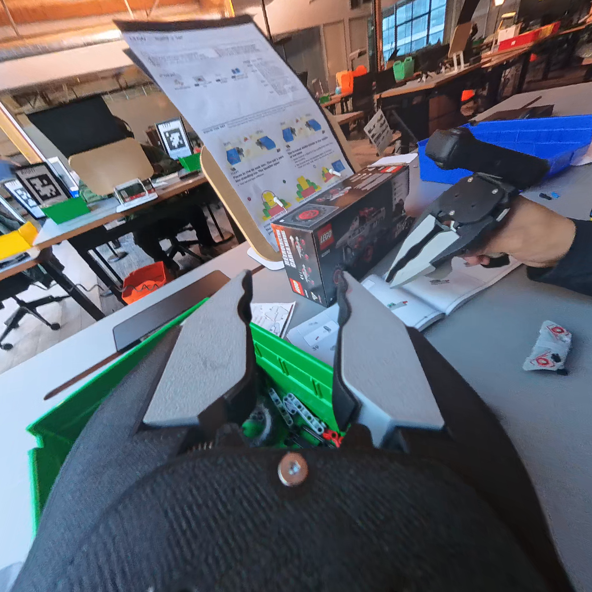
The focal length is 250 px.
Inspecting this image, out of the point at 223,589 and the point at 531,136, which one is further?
the point at 531,136

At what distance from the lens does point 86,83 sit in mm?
4839

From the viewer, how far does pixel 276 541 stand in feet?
0.135

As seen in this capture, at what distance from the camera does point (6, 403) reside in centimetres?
42.6

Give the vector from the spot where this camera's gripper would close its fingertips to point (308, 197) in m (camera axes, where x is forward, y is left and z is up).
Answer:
(0.350, -0.025, 0.185)

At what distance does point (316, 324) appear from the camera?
0.394m

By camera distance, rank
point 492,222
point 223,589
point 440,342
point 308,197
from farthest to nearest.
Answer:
point 308,197 > point 440,342 > point 492,222 > point 223,589

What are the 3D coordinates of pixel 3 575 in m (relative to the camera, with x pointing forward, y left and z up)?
(0.234, 0.276, -0.263)

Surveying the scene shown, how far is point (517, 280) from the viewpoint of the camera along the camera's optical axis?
1.201 ft

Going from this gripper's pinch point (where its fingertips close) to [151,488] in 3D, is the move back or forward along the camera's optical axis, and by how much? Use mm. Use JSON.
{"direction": "back", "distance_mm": 105}

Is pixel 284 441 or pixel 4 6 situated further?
pixel 4 6

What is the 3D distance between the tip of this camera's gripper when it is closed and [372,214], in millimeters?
315

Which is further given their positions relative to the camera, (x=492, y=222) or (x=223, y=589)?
(x=492, y=222)

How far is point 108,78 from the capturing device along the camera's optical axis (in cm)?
495.5

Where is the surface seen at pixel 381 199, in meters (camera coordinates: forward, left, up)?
(0.417, -0.143, 0.162)

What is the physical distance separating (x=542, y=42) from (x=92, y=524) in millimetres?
5910

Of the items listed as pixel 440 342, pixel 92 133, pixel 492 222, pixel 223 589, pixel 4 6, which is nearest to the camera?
pixel 223 589

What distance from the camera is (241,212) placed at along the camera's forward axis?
431 mm

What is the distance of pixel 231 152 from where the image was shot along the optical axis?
43.0 cm

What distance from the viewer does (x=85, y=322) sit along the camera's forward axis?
210.5 centimetres

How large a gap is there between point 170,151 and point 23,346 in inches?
81.33

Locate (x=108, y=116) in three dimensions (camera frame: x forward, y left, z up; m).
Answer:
(1.155, 0.871, 0.836)

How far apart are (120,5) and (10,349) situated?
6.567 metres

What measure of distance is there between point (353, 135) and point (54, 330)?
216.19 inches

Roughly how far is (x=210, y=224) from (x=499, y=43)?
16.301 ft

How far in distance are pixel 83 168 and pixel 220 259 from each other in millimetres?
1178

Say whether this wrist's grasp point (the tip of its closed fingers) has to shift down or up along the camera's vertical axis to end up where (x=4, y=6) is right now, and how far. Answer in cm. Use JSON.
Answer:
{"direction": "up", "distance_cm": 413.6}
